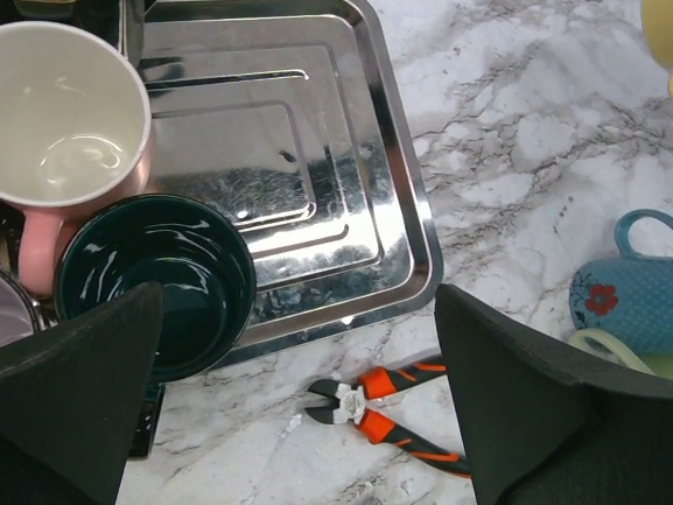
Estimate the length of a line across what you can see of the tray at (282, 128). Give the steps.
True size ≈ 19.5 cm
Edges: (152, 190), (405, 122)
Size in pixels = sqrt((405 - 152)^2 + (190 - 122)^2) = 262 px
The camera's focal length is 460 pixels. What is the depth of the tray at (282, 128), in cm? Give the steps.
Depth = focal length * true size / size in pixels = 460 * 19.5 / 262 = 34.2 cm
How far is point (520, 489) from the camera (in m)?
0.088
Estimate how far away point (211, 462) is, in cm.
28.6
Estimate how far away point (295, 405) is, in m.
0.307
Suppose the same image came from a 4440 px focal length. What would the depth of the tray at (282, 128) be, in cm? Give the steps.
Depth = focal length * true size / size in pixels = 4440 * 19.5 / 262 = 330.5 cm
